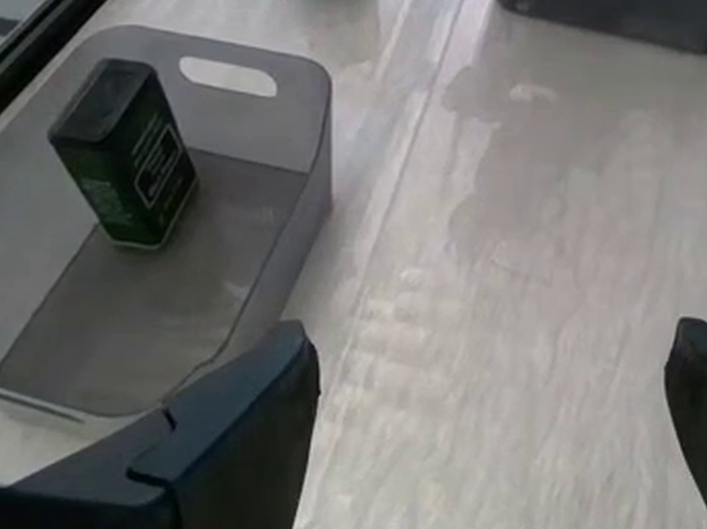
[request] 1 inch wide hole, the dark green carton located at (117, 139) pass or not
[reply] no
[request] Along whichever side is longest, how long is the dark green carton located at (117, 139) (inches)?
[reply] roughly 3.6 inches
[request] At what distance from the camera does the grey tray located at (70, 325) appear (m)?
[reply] roughly 0.362 meters
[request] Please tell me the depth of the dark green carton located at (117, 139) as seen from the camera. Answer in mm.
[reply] roughly 334 millimeters
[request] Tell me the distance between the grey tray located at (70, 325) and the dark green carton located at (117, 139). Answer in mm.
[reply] roughly 109 millimeters
